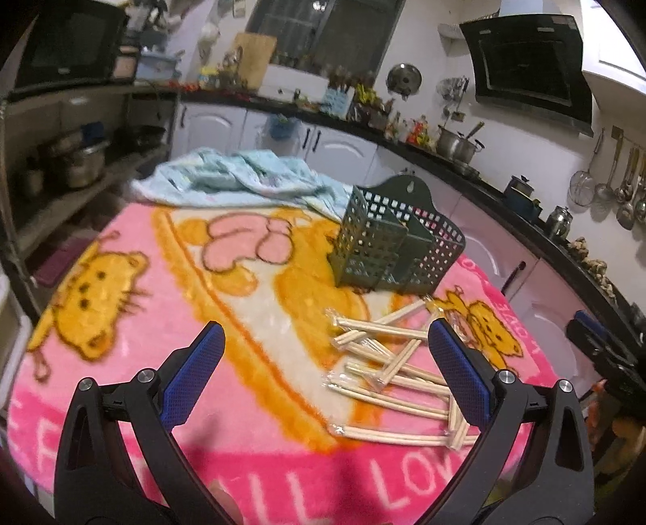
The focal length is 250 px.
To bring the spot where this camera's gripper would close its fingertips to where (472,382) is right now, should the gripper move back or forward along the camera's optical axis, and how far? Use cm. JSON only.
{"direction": "back", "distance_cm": 6.4}

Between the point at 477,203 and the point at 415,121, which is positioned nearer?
the point at 477,203

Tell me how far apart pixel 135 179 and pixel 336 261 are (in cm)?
110.5

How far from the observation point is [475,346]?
1.025 ft

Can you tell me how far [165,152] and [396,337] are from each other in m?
1.518

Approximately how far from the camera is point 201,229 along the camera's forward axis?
34.7 cm

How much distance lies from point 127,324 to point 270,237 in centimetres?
25.3

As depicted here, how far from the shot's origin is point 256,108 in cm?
119.7

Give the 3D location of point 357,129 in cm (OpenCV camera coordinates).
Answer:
(21.0, -77.8, 137.3)

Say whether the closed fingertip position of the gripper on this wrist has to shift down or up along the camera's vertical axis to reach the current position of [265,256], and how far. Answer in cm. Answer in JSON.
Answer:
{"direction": "up", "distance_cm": 3.6}

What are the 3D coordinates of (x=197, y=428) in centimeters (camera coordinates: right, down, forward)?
(-9.5, 12.9, 13.7)

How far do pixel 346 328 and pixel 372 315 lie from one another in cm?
5.4

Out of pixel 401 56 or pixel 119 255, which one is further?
pixel 401 56

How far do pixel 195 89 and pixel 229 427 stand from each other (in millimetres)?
1563

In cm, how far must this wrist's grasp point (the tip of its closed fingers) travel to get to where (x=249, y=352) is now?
12.0

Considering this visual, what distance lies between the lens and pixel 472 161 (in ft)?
4.378

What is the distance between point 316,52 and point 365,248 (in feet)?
6.727

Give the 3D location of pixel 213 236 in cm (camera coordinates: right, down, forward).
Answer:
(-16.2, -3.1, 34.4)

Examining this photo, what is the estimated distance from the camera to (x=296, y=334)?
24.9 cm

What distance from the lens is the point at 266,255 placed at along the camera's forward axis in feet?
1.143

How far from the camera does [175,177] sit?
42.2 cm

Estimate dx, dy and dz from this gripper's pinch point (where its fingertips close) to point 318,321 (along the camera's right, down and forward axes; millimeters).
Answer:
(-4, 38, 145)

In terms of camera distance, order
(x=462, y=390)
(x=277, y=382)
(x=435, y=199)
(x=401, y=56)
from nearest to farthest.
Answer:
(x=462, y=390) < (x=277, y=382) < (x=435, y=199) < (x=401, y=56)

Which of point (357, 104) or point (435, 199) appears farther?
point (357, 104)

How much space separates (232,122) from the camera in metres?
1.214

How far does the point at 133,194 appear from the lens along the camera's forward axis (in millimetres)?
332

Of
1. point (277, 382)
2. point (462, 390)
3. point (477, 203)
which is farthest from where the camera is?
point (477, 203)
